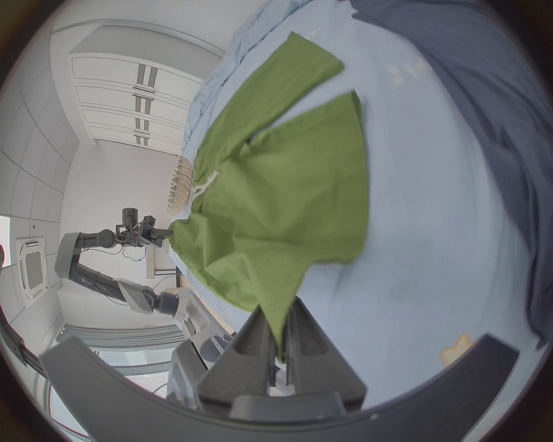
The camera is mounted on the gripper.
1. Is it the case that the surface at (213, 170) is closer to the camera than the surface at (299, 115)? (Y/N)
N.
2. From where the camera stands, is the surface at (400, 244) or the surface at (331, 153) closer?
The surface at (400, 244).
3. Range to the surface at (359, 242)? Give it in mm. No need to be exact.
110 millimetres.
